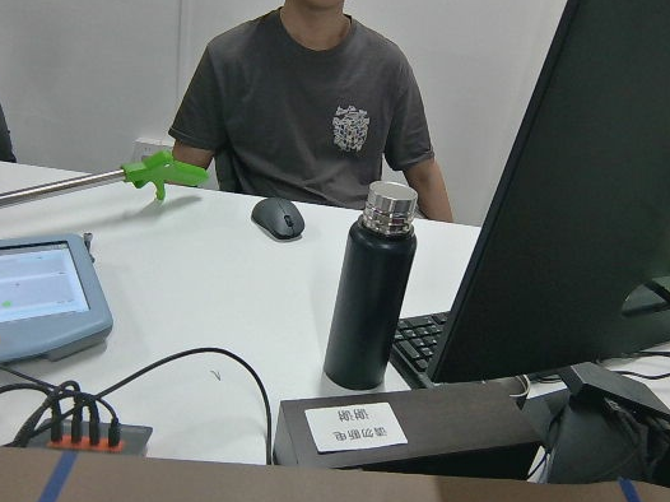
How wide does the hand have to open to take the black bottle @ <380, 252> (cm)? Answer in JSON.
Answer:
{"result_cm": 6.6}
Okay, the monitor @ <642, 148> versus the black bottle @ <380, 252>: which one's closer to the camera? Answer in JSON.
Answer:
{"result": "monitor"}
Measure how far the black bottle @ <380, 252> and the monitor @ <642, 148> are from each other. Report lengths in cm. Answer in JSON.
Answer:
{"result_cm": 25.1}
